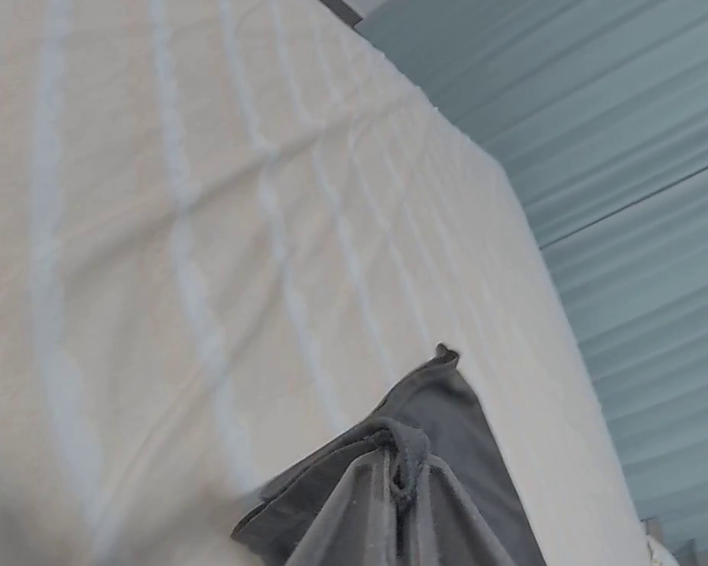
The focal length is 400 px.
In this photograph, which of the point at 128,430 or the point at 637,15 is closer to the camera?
the point at 128,430

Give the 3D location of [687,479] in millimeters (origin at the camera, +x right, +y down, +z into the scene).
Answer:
(1328, 838, 1178)

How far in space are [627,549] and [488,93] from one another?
1.792m

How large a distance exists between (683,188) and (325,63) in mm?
1485

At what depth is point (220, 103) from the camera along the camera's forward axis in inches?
10.54

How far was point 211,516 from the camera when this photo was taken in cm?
16.4

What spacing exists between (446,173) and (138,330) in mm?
601

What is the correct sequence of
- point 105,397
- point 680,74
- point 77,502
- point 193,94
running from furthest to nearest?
point 680,74
point 193,94
point 105,397
point 77,502

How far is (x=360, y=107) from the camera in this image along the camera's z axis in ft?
1.527

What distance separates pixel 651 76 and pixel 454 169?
125.3 cm

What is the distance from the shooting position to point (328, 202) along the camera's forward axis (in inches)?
13.08

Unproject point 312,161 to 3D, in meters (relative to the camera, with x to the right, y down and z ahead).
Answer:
(-0.037, -0.106, 0.336)

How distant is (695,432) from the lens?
3.828 feet

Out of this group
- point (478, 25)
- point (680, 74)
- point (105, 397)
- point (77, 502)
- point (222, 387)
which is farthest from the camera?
point (478, 25)

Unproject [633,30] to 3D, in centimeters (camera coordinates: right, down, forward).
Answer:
(115.3, -106.4, 120.6)

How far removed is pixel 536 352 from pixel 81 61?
0.767 metres

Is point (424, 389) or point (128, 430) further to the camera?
point (424, 389)

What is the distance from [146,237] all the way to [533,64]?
1824 mm

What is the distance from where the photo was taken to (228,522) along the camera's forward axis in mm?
169

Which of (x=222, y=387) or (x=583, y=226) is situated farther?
(x=583, y=226)

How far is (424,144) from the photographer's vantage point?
635mm

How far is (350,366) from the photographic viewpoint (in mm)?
279

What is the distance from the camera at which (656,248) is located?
1.246 metres
